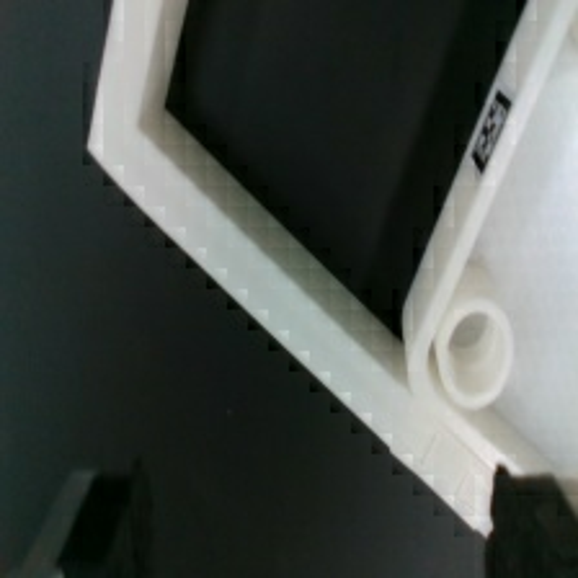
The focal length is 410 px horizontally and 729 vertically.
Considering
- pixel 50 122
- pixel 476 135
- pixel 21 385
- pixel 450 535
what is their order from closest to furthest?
pixel 476 135 → pixel 50 122 → pixel 450 535 → pixel 21 385

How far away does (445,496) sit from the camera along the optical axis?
0.212 metres

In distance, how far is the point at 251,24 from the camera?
0.660 ft

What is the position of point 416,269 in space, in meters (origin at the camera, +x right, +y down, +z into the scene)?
(0.065, -0.004, 0.215)

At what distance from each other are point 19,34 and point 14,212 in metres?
0.061

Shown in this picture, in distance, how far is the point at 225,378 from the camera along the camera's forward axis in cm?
25.0

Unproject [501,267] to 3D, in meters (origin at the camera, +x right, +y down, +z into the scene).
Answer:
(0.105, -0.005, 0.207)

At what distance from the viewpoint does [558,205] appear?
0.644 ft

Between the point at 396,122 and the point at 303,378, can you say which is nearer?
the point at 396,122

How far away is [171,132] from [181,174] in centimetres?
2.1

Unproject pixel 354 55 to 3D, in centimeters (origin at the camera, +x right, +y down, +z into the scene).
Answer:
(3.0, -6.2, 19.7)

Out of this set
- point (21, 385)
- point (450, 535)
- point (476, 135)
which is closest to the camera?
point (476, 135)

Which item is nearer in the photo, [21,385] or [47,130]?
[47,130]

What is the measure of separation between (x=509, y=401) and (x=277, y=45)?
0.163 metres

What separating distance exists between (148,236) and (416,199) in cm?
14.9

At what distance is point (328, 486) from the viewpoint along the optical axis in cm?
25.7

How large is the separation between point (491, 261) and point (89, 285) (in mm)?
229

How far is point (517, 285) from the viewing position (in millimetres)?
208

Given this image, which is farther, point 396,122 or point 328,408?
point 328,408

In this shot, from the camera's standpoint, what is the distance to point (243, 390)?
0.821 feet

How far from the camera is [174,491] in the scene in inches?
10.87

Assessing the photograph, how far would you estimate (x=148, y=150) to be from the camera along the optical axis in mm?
194

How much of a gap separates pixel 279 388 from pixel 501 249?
12.8 cm
